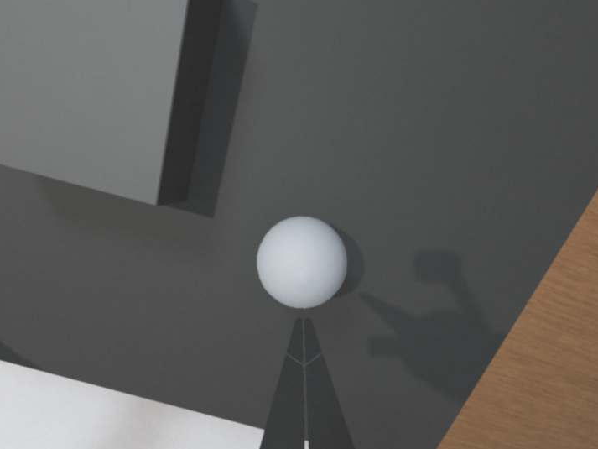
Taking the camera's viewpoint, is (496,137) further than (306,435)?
No

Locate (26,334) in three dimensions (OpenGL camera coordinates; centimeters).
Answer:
(-28.1, -11.3, -22.8)

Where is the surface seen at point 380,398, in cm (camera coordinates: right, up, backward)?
(9.4, -20.2, -25.3)

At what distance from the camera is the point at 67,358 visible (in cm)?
23.4

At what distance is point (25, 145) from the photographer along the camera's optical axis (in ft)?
0.487

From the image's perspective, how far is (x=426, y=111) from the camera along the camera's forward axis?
193 millimetres

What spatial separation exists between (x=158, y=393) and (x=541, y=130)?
0.468 meters

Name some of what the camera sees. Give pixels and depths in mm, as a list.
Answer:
- ball [302, 262]: 144 mm

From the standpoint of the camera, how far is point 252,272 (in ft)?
0.720

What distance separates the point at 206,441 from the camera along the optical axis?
460 mm

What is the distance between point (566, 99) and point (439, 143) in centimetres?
11.7

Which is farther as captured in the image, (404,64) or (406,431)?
(406,431)

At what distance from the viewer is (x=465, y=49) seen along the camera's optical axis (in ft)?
0.606

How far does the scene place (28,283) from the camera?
21.7 cm

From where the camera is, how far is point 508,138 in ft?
0.654

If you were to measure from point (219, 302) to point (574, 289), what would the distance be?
1.632 m

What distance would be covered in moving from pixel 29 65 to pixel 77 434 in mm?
602

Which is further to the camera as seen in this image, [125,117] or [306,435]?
[306,435]
